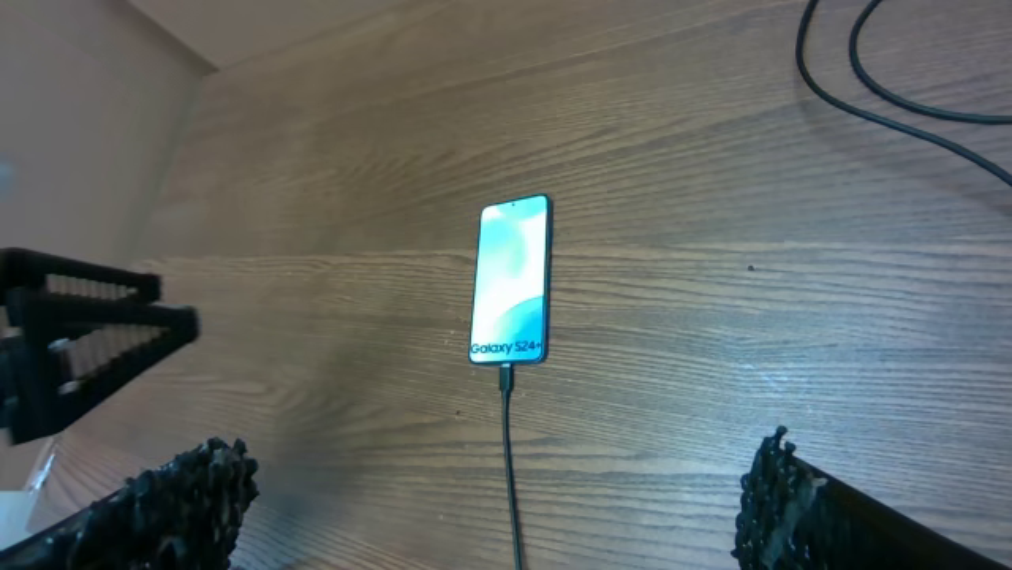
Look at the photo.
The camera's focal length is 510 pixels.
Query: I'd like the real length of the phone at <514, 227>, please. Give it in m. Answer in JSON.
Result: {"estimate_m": 0.156}
